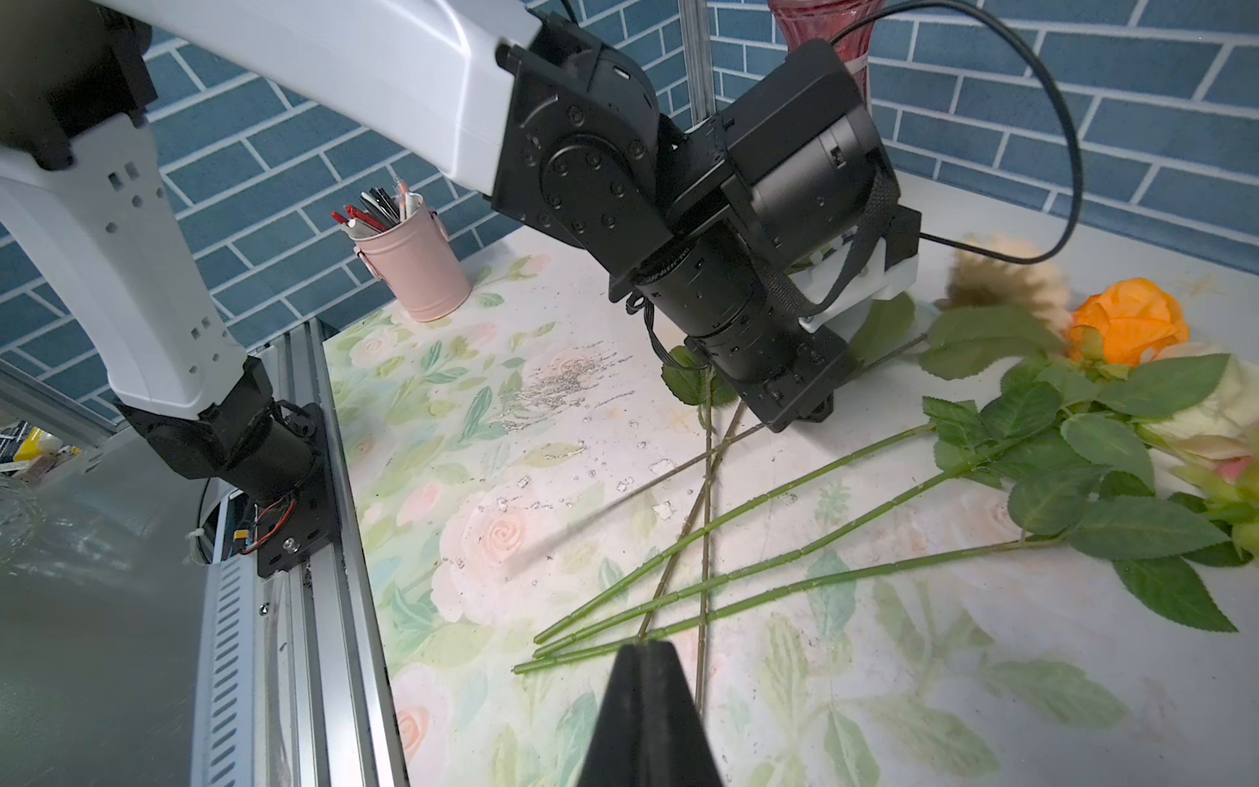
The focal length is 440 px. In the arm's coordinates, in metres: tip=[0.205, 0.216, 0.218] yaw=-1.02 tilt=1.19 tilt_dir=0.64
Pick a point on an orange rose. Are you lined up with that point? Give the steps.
Orange rose: at (1134, 313)
Where the gripper would land if lowered vertically: (715, 762)
Offset right in the image ≈ 0.309 m
Offset up in the image ≈ 0.222 m
Image right, in the arm's axes = (cos(yaw), sin(yaw)) = (cos(-1.02), sin(-1.02)) = (0.523, -0.852)
Image up, in the arm's axes = (-sin(yaw), cos(yaw)) = (0.852, 0.523)
Move = offset right × image right + offset up × image up = 0.309 × (0.523, -0.852) + 0.222 × (0.852, 0.523) = (0.351, -0.147) m
New position = tip + move = (0.205, 0.216) + (0.351, -0.147) = (0.556, 0.069) m
Length of the move = √(0.351² + (-0.147)²) = 0.381 m
Lined up (within 0.02 m)? 0.381 ≥ 0.02, so no
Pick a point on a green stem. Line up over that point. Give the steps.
Green stem: at (736, 512)
Where the gripper would land if lowered vertically: (715, 762)
Offset right in the image ≈ 0.031 m
Offset up in the image ≈ 0.134 m
Image right, in the arm's axes = (cos(yaw), sin(yaw)) = (cos(-1.02), sin(-1.02)) = (0.523, -0.852)
Image up, in the arm's axes = (-sin(yaw), cos(yaw)) = (0.852, 0.523)
Move = offset right × image right + offset up × image up = 0.031 × (0.523, -0.852) + 0.134 × (0.852, 0.523) = (0.130, 0.044) m
New position = tip + move = (0.205, 0.216) + (0.130, 0.044) = (0.335, 0.260) m
Length of the move = √(0.130² + 0.044²) = 0.137 m
Lined up before the move (within 0.02 m)? 0.137 ≥ 0.02, so no
